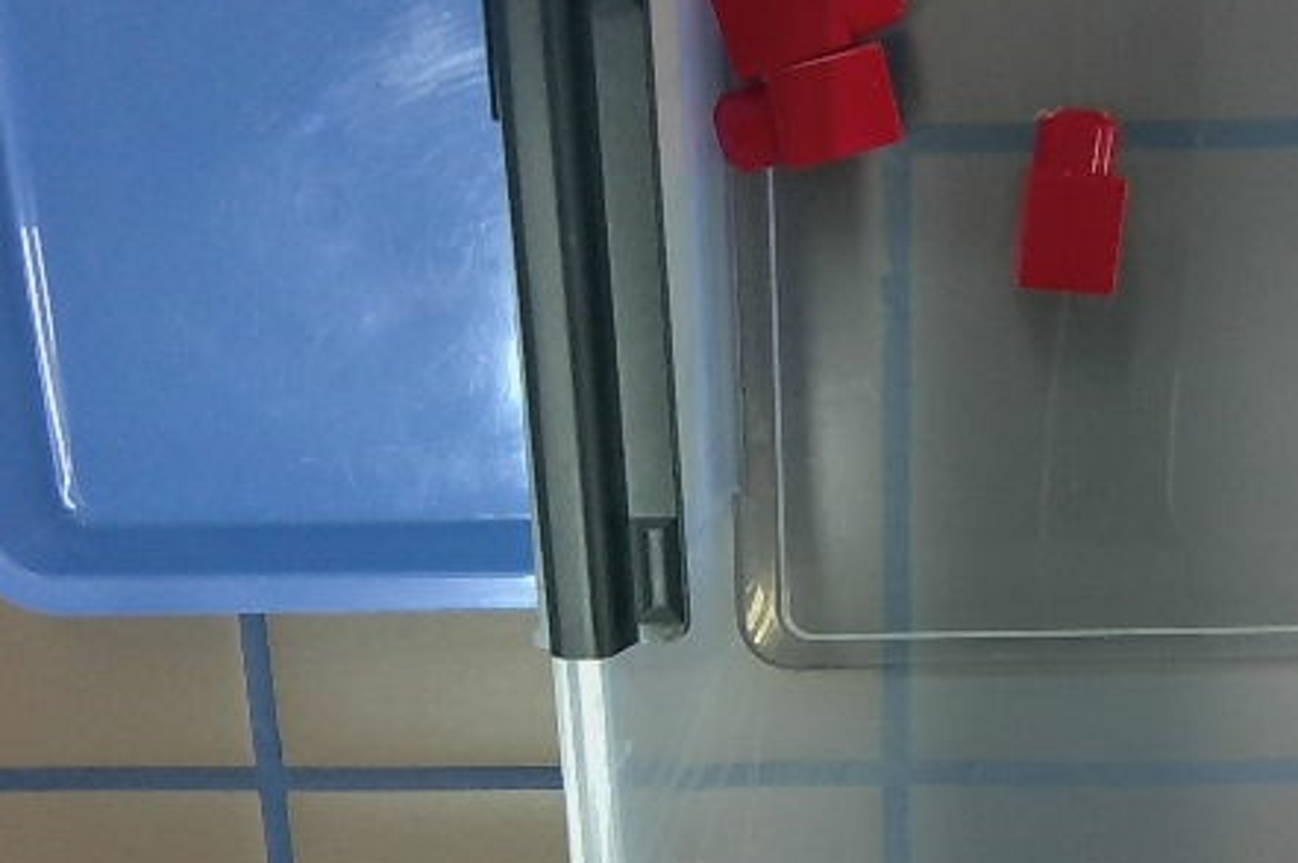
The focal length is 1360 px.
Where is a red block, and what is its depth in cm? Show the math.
Position in the image: (1067, 230)
Edges: (1066, 293), (1085, 112)
Apparent span = sqrt((1085 - 1066)**2 + (293 - 112)**2) = 182 px
Actual span ~ 5.7 cm
Depth = focal length * actual span / apparent span = 1360 * 5.7 / 182 = 42.6 cm
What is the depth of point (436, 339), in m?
0.478
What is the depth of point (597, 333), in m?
0.301
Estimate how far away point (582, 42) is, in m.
0.288
